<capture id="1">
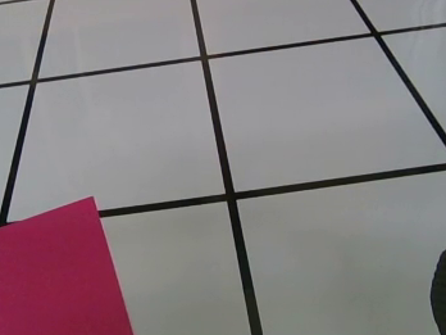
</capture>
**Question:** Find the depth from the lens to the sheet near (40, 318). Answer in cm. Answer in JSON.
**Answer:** {"result_cm": 18.5}

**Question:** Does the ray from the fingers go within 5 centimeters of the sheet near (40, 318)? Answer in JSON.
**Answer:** {"result": false}

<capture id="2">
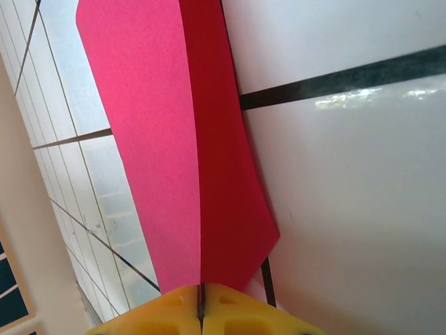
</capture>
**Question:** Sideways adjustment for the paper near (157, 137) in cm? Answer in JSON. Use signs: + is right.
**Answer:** {"right_cm": -1.6}

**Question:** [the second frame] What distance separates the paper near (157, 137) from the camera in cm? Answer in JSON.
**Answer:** {"result_cm": 11.7}

